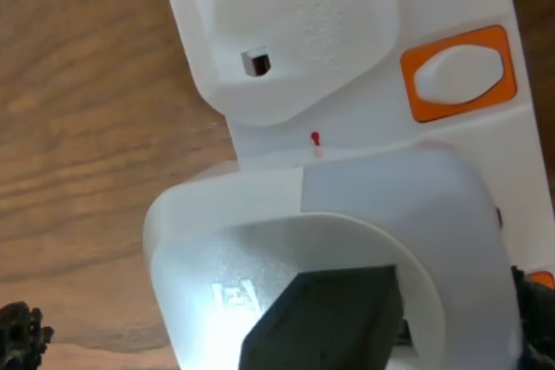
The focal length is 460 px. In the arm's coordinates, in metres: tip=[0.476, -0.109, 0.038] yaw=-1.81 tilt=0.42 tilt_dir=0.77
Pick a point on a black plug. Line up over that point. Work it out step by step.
Black plug: pixel (318, 344)
Going straight down, the gripper lands at: (246, 327)
Error right in the image ≈ 0.021 m
Error up in the image ≈ 0.022 m (measured in the arm's xy plane; from this camera angle, the point appears below the landing spot)
Image right, in the arm's axes = (cos(yaw), sin(yaw)) = (cos(-1.81), sin(-1.81)) = (-0.237, -0.972)
Image up, in the arm's axes = (-sin(yaw), cos(yaw)) = (0.972, -0.237)
Move = error right × image right + error up × image up = 0.021 × (-0.237, -0.972) + 0.022 × (0.972, -0.237) = (0.016, -0.026) m
Goal = tip + move = (0.476, -0.109) + (0.016, -0.026) = (0.492, -0.135) m
Length of the move = √(0.016² + (-0.026)²) = 0.031 m
Lined up before the move (within 0.02 m)? 0.031 ≥ 0.02, so no
